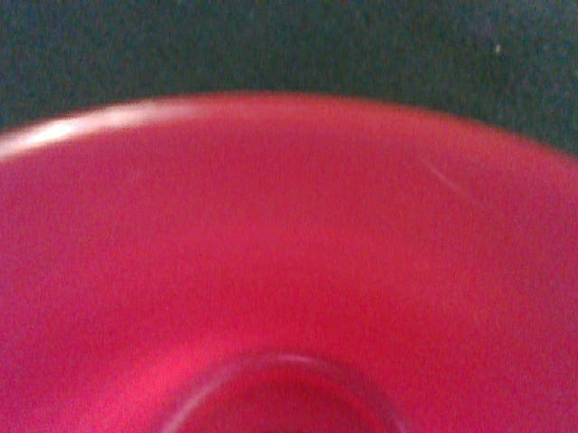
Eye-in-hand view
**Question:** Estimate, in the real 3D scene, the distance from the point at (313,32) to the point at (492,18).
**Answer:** 3.4 cm

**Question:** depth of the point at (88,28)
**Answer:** 10.7 cm

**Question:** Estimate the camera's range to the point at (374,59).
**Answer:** 10.6 cm

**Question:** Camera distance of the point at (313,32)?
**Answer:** 10.7 cm

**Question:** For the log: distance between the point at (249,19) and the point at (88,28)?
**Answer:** 3.1 cm

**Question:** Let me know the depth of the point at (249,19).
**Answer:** 10.7 cm

